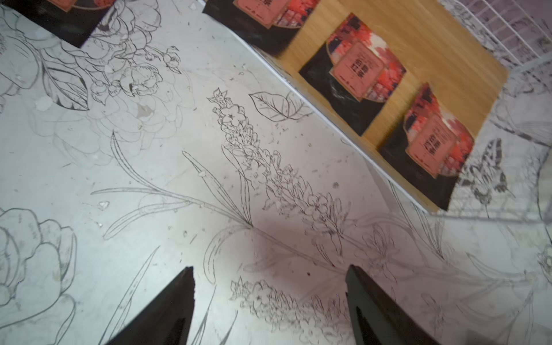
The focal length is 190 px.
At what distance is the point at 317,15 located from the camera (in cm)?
18.6

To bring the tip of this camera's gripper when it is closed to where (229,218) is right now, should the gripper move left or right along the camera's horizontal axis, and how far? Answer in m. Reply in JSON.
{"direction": "left", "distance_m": 0.035}

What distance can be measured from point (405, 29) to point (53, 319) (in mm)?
384

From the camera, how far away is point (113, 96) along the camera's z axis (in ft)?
0.52

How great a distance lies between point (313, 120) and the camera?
188mm

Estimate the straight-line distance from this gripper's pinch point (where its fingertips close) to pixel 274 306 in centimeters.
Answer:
8.5

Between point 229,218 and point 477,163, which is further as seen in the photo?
point 477,163

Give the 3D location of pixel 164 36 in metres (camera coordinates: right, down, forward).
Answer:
(-0.095, -0.111, 0.173)

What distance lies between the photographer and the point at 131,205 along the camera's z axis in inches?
5.93

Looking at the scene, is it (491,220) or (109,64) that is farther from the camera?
(491,220)

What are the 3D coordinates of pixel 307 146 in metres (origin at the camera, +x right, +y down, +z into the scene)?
(0.035, -0.020, 0.184)

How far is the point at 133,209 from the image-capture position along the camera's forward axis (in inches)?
5.93

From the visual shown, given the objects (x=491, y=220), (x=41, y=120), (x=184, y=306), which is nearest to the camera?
(x=184, y=306)

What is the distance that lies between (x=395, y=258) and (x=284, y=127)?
0.16 metres

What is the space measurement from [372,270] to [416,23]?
24.7cm

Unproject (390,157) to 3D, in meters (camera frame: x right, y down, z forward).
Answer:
(0.111, -0.010, 0.179)

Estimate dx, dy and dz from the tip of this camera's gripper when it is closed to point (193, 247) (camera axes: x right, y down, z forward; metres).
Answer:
(-0.063, 0.008, 0.059)

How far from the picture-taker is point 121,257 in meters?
0.14

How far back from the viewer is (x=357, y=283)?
8.6cm

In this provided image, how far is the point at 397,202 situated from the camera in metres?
0.19

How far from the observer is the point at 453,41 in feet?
0.72

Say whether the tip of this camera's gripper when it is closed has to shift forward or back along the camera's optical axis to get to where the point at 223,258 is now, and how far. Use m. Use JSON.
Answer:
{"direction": "forward", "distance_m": 0.062}

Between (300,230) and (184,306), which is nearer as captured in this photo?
(184,306)

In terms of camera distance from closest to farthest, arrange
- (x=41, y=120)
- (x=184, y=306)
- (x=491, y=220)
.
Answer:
(x=184, y=306) → (x=41, y=120) → (x=491, y=220)

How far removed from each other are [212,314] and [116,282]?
0.243 ft

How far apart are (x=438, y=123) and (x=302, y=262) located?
182 millimetres

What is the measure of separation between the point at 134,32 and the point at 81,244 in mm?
166
